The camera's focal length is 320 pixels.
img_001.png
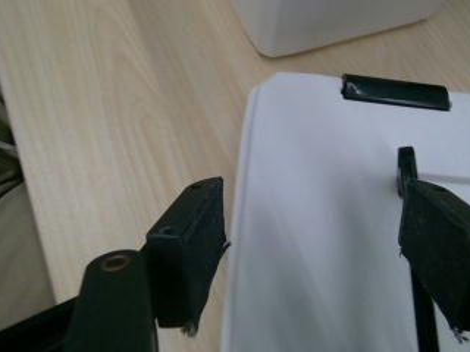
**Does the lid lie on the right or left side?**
Right

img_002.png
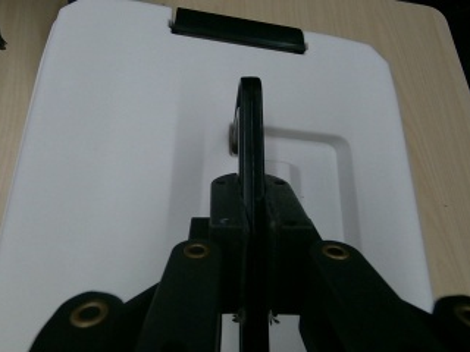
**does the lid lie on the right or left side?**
Left

